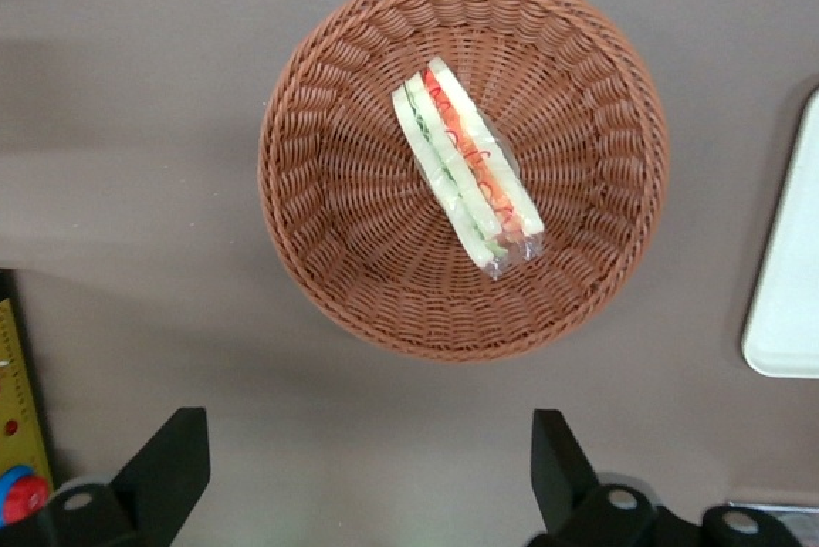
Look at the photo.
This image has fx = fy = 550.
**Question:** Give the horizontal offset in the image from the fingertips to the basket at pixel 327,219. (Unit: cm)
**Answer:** 5.9 centimetres to the left

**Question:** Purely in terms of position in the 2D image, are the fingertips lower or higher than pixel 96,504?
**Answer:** Higher

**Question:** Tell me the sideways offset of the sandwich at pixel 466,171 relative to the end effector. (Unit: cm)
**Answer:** 4.6 centimetres to the right

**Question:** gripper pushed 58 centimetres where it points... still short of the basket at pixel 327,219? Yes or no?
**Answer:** No

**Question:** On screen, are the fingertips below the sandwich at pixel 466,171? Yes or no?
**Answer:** Yes

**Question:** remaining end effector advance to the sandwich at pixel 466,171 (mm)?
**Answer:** Roughly 201 millimetres

